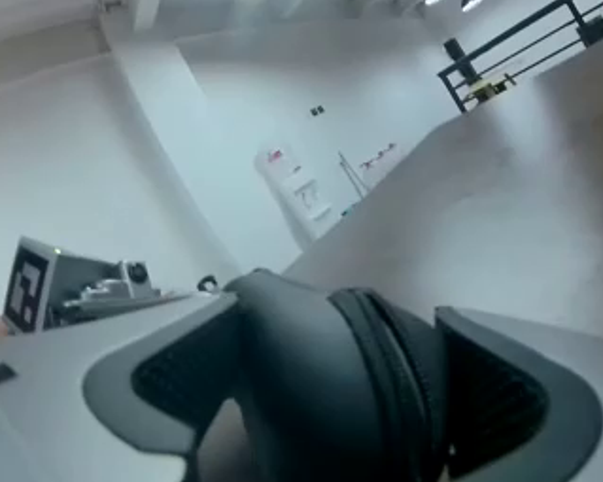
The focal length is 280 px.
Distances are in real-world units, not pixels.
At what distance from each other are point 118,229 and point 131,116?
37.08 inches

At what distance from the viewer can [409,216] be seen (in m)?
0.430

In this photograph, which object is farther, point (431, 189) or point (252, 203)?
point (252, 203)

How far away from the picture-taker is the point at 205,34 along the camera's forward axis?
240.1cm

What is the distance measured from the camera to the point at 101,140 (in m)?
1.982

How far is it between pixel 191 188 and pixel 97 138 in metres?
0.896

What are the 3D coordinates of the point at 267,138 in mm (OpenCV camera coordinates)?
(-367, -1024, 2784)

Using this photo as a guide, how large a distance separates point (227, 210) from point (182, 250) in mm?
494

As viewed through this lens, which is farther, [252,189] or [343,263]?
[252,189]

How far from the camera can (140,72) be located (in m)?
1.917

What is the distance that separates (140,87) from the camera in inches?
75.50

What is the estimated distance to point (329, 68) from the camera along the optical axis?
10.897ft

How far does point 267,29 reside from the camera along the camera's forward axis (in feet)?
9.383

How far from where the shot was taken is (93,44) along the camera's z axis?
1842 millimetres

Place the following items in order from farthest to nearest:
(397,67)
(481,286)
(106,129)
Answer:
(397,67), (106,129), (481,286)

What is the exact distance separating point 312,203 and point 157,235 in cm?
133.7

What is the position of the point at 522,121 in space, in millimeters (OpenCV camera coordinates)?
(435, -210, 423)

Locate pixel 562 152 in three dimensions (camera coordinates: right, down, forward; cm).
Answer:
(32.3, -8.9, 25.6)

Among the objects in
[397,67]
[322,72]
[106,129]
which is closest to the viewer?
[106,129]

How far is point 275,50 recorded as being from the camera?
2.902 meters

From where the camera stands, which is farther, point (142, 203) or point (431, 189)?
point (142, 203)

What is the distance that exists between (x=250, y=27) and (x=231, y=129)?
4.584 feet

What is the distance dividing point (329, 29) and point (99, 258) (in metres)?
4.035
